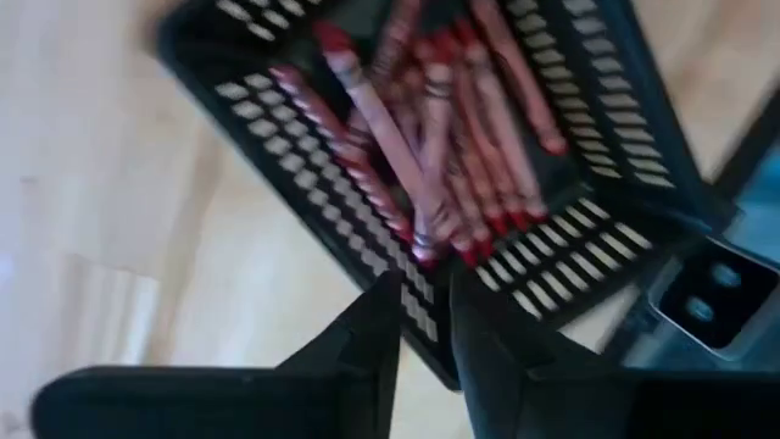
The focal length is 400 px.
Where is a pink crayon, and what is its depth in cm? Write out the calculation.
Location: (310, 103)
Endpoints: (283, 66), (411, 235)
Span in pixels = √((411 - 283)² + (235 - 66)²) = 212 px
True span ≈ 8.3 cm
Depth = focal length × true span / span in pixels = 400 × 8.3 / 212 = 15.7 cm
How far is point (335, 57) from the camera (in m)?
0.140
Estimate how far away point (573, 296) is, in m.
0.151
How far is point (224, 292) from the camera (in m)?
0.184
